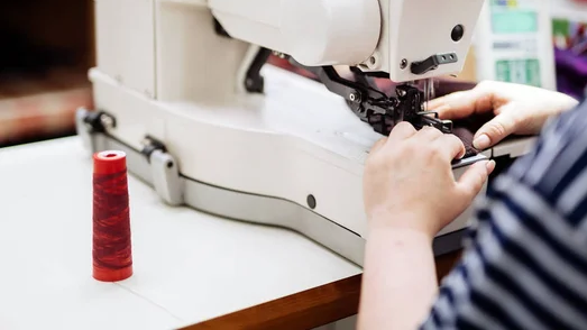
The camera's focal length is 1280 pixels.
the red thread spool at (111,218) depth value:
1.3 metres
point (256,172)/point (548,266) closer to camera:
point (548,266)
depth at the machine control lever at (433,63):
1.3 metres
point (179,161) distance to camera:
1.5 metres
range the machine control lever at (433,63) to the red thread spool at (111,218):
0.4 metres
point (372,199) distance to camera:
1.2 metres
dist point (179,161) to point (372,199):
0.3 metres
